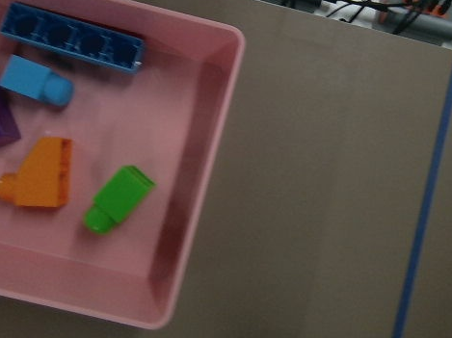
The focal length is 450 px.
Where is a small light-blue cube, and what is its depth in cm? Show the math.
Position in the image: (25, 77)
Opposite edges: (32, 97), (43, 66)
Apparent size = √((43 − 32)² + (97 − 66)²) = 33 px
True size ≈ 3.1 cm
Depth = focal length × true size / apparent size = 450 × 3.1 / 33 = 42.3 cm
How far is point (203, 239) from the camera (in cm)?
43.9
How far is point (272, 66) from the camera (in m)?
0.461
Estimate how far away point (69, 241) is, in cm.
42.9
